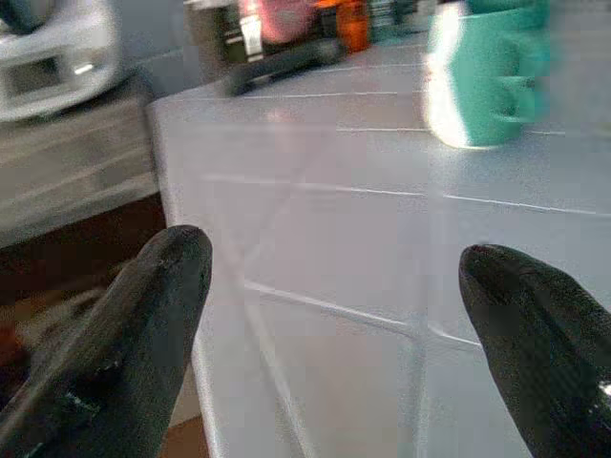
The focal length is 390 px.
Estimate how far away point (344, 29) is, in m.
0.611
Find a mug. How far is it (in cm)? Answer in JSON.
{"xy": [489, 45], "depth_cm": 23.6}
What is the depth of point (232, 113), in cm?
49.0
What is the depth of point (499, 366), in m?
0.083
